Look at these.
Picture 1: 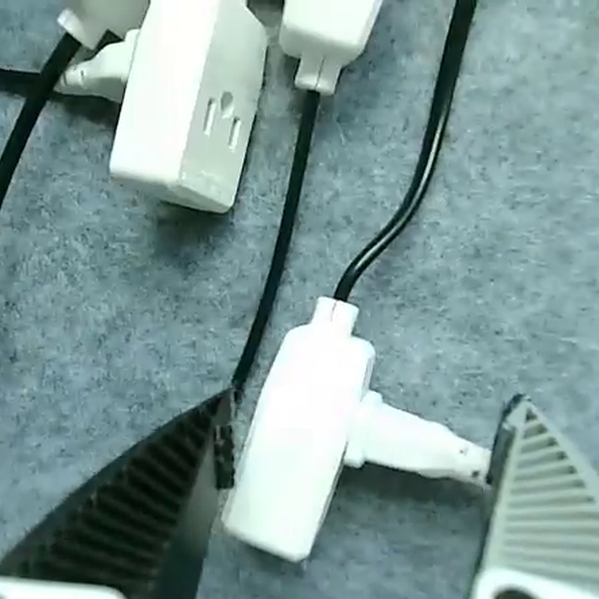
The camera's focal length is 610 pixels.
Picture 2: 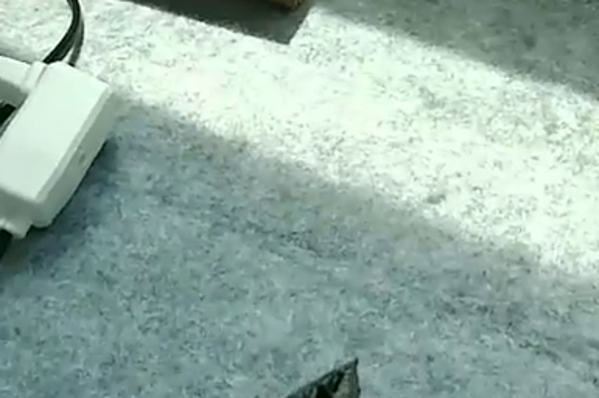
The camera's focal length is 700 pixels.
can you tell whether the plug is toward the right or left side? left
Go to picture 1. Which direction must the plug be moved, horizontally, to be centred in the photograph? left
